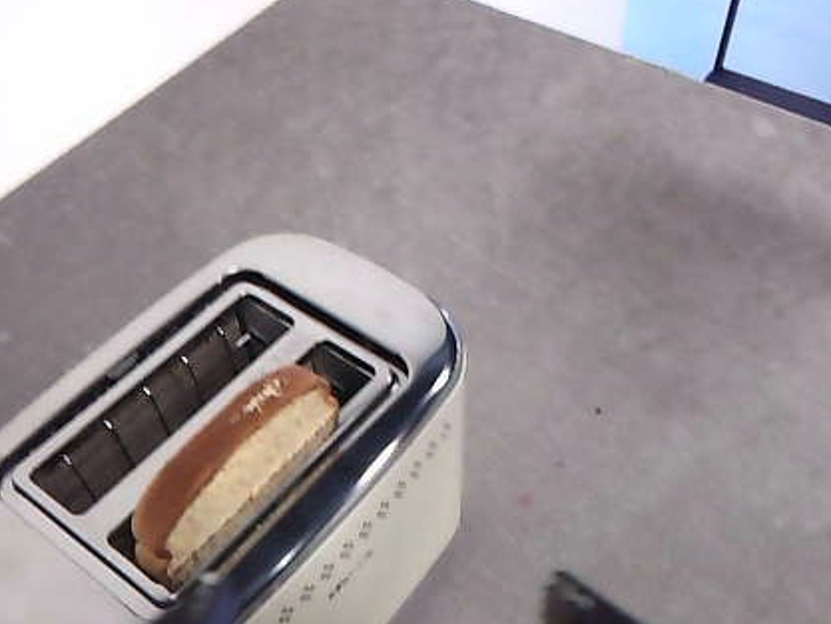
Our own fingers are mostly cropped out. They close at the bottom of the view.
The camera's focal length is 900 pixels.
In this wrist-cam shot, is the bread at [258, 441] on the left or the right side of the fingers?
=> left
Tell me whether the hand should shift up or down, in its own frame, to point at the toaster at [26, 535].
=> down
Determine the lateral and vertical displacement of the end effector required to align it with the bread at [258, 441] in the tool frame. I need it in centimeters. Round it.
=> 5 centimeters left, 6 centimeters down
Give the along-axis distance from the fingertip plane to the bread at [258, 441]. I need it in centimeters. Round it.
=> roughly 23 centimeters
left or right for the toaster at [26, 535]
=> left
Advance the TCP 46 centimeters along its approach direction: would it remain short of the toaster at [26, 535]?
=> no
